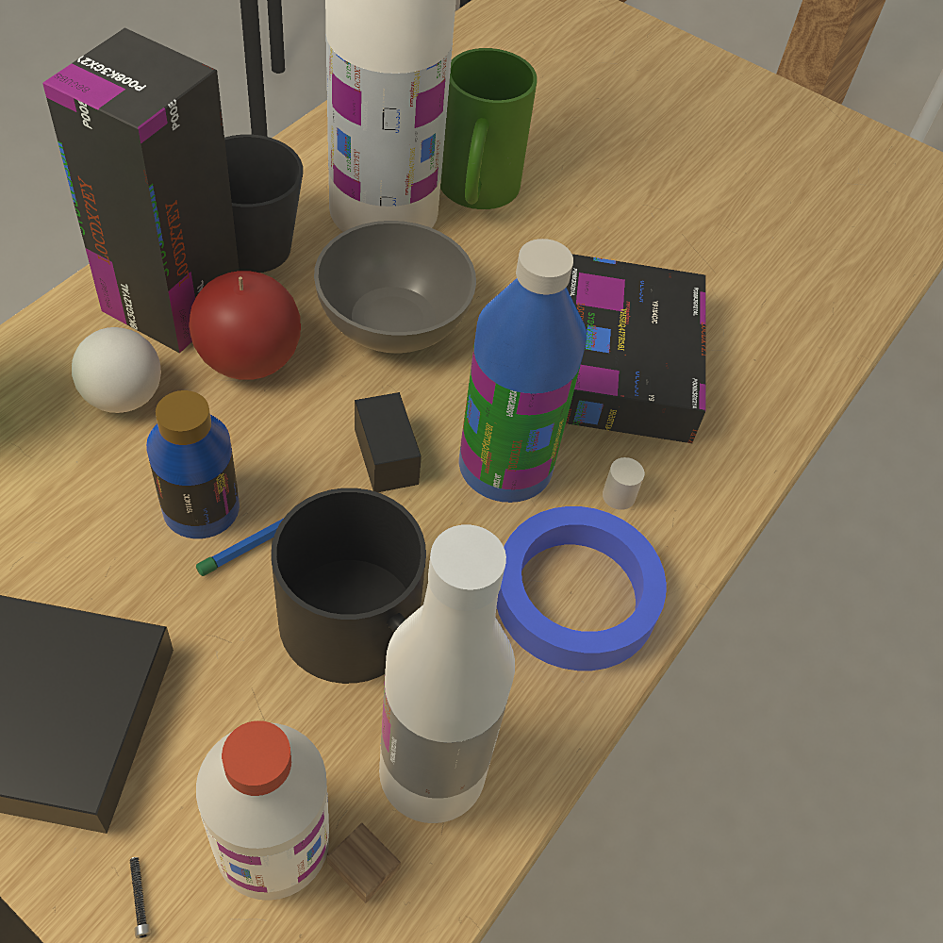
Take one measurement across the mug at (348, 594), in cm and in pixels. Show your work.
Physical size ~ 11.4 cm
Edges: (348, 488), (348, 683)
Size in the image = 683 - 488 = 195 px
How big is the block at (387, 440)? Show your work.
Physical size ~ 6.3 cm
Edges: (374, 397), (401, 487)
Size in the image = sqrt((401 - 374)**2 + (487 - 397)**2) = 94 px
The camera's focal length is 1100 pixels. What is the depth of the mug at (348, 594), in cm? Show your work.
Distance from the camera = focal length * physical size / size in the image = 1100 * 11.4 / 195 = 64.3 cm
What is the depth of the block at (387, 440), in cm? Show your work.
Distance from the camera = focal length * physical size / size in the image = 1100 * 6.3 / 94 = 73.7 cm
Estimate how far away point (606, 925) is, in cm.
134.5
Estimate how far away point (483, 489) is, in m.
0.728
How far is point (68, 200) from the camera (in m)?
2.005
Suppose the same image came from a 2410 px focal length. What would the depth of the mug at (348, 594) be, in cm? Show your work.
Distance from the camera = focal length * physical size / size in the image = 2410 * 11.4 / 195 = 140.9 cm
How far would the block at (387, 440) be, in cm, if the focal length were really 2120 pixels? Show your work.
Distance from the camera = focal length * physical size / size in the image = 2120 * 6.3 / 94 = 142.1 cm
